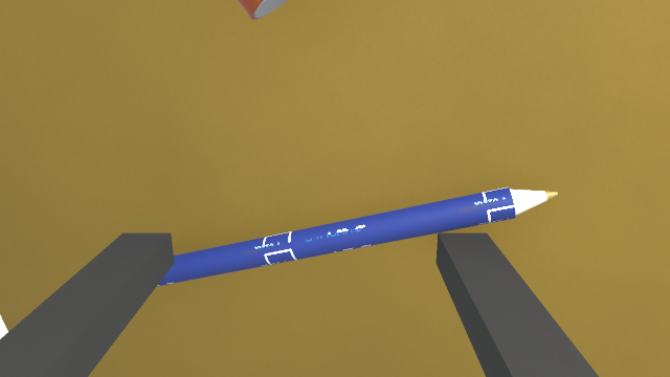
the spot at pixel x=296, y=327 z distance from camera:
5.9 in.
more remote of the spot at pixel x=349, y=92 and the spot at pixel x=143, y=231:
The spot at pixel x=143, y=231.
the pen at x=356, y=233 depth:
5.0 in.
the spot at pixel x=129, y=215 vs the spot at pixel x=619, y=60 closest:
The spot at pixel x=619, y=60.
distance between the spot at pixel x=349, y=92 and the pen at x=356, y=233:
1.5 in.
